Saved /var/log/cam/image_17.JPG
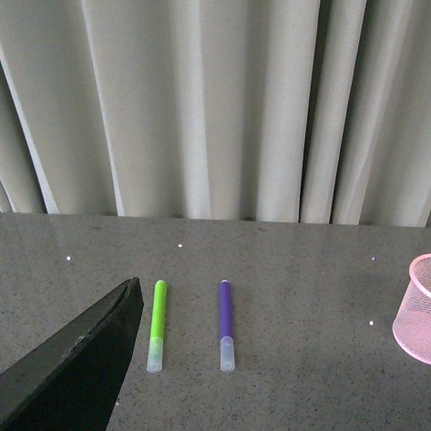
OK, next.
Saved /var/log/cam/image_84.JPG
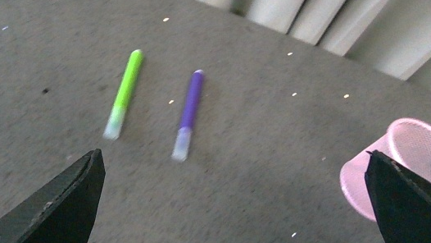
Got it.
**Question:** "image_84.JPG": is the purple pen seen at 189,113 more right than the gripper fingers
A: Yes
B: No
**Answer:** B

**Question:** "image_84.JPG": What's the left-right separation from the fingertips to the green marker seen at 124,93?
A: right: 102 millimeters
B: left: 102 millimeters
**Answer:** B

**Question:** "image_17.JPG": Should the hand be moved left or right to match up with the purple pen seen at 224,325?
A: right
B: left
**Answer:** B

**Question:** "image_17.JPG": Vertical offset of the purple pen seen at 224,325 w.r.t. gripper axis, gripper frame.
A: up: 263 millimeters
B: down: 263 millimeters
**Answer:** B

